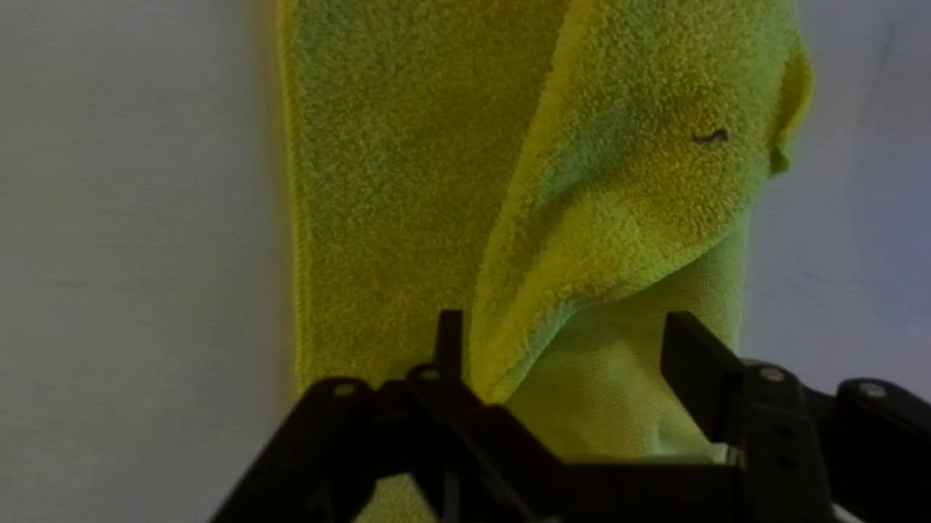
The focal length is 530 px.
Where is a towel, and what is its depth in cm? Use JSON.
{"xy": [538, 142], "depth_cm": 16.4}
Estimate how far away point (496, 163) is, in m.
0.187
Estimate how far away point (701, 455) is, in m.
0.216
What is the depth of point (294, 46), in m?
0.167
